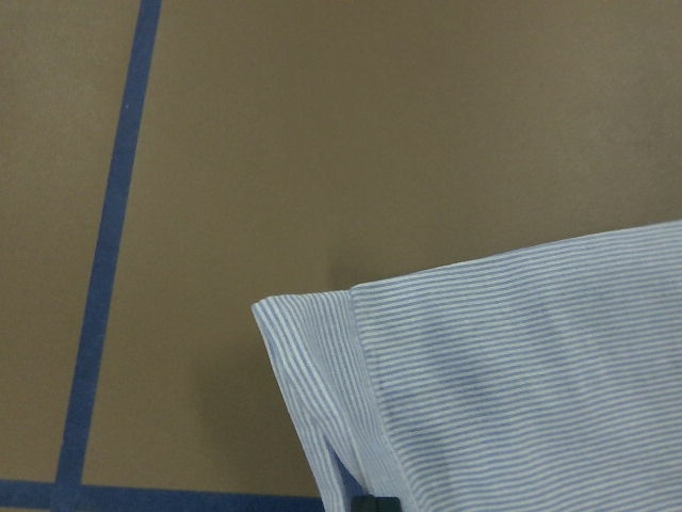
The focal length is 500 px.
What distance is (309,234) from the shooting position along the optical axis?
22.0cm

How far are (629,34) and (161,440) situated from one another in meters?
0.291

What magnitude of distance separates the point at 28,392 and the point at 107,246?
66mm

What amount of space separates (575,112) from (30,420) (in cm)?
27.7

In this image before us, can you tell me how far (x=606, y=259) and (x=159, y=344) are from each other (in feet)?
0.638

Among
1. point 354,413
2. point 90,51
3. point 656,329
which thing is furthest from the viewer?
point 90,51

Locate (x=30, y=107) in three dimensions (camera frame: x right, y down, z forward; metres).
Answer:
(-0.142, -0.069, 0.226)

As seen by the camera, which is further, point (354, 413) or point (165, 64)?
point (165, 64)

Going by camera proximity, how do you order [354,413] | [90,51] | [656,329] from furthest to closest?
[90,51]
[656,329]
[354,413]

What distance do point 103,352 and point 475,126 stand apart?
7.61 inches

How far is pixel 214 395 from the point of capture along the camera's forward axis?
0.667ft

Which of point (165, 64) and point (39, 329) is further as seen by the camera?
point (165, 64)

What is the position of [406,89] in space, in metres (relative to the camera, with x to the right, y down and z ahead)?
(0.031, -0.081, 0.237)

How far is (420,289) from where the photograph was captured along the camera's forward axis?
0.685 ft

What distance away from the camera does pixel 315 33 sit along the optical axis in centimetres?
24.1

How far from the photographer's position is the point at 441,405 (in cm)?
19.6

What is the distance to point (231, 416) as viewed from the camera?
0.662 feet

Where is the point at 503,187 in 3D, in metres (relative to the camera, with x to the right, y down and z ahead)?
(0.075, -0.033, 0.229)

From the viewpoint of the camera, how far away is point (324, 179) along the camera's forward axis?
0.740 feet

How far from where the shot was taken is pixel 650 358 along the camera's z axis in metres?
0.207

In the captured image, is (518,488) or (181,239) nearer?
(518,488)

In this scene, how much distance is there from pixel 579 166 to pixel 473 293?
0.084 m

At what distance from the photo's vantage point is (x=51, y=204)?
0.711 ft
